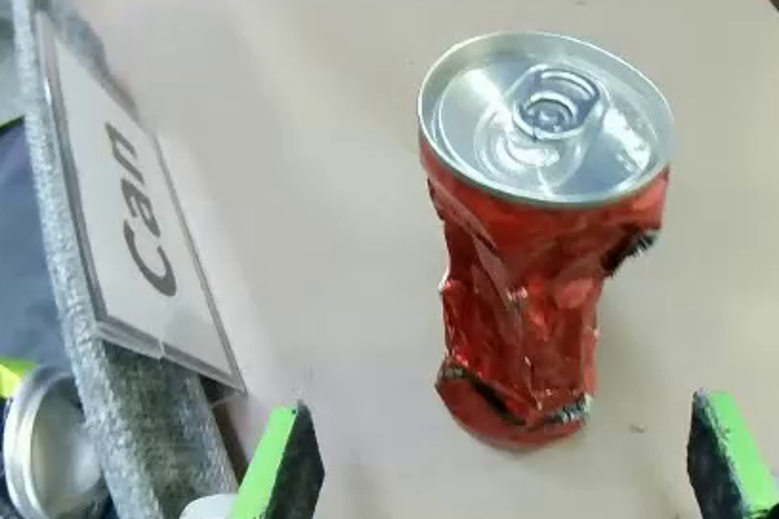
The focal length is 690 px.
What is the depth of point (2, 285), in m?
0.224
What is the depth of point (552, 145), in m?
0.126
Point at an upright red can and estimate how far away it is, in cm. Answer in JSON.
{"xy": [541, 239], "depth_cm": 12.4}
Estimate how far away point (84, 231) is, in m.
0.161
